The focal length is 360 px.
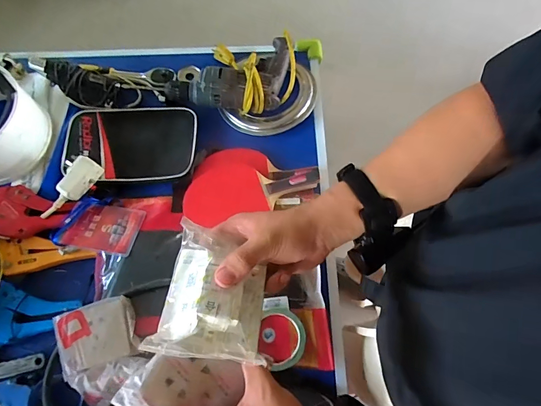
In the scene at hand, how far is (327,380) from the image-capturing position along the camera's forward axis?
1.930ft

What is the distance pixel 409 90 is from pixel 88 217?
79.88 inches

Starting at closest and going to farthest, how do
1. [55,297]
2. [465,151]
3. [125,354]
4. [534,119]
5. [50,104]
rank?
[534,119] < [465,151] < [125,354] < [55,297] < [50,104]

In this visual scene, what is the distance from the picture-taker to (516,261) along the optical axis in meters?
0.262

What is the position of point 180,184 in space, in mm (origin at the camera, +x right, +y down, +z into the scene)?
(-179, -37, 716)

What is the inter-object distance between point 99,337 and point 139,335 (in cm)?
5.9

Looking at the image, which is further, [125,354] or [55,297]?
[55,297]

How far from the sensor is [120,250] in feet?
2.089

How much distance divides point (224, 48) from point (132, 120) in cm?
25.7

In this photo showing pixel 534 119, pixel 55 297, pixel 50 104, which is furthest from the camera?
pixel 50 104

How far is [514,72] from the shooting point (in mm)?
335

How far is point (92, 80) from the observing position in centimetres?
76.5

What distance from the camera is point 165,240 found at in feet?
2.170

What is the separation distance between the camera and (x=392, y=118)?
2.196m

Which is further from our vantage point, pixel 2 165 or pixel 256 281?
pixel 2 165

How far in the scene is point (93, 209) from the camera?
680mm

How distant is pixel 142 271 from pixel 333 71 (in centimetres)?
162.2

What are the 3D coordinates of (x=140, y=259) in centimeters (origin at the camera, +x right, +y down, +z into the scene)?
(-23.2, 10.1, 63.9)

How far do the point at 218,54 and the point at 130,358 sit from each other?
0.632 m

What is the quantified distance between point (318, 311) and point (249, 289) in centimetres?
31.8

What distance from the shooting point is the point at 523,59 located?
32.9cm

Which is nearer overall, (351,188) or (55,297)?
(351,188)

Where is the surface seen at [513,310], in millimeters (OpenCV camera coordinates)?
(176, 78, 260)
